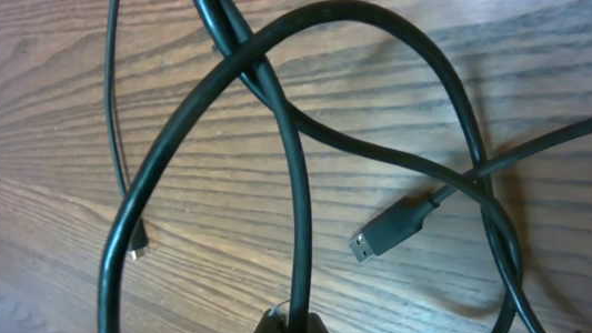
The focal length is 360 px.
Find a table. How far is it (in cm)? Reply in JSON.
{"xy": [570, 67], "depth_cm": 11.7}
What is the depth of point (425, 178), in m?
0.150
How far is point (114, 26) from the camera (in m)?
0.214
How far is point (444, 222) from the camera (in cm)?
15.2
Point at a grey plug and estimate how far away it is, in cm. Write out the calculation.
Position in the image: (384, 235)
Edges: (382, 212), (403, 240)
Size in the image = sqrt((403 - 382)**2 + (240 - 212)**2) = 35 px
Physical size ~ 1.5 cm
Depth = focal length * physical size / size in the image = 360 * 1.5 / 35 = 15.4 cm
